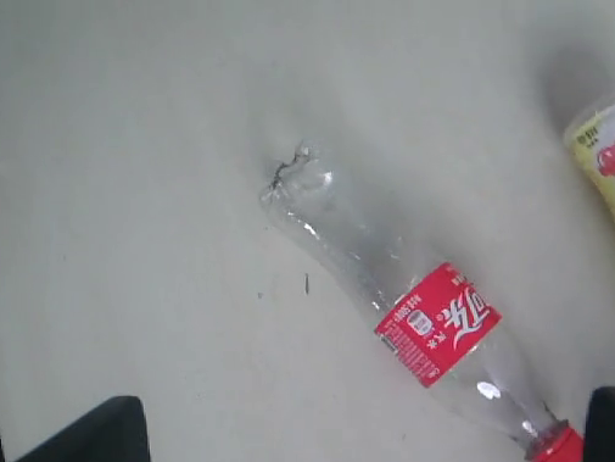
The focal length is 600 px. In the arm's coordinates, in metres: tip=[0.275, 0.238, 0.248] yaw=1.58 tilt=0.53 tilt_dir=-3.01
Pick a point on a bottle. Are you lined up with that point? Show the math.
Bottle: at (417, 301)
Spot straight below the gripper: (382, 392)
Gap right in the picture ≈ 0.019 m
Gap up in the picture ≈ 0.053 m
Picture right, in the arm's axes = (cos(yaw), sin(yaw)) = (cos(1.58), sin(1.58)) = (-0.009, 1.000)
Picture up, in the arm's axes = (-sin(yaw), cos(yaw)) = (-1.000, -0.009)
Move = gap right × picture right + gap up × picture up = 0.019 × (-0.009, 1.000) + 0.053 × (-1.000, -0.009) = (-0.053, 0.019) m
New position = tip + move = (0.275, 0.238) + (-0.053, 0.019) = (0.222, 0.257) m
Length of the move = √((-0.053)² + 0.019²) = 0.056 m
Lined up (within 0.02 m)? 0.056 ≥ 0.02, so no
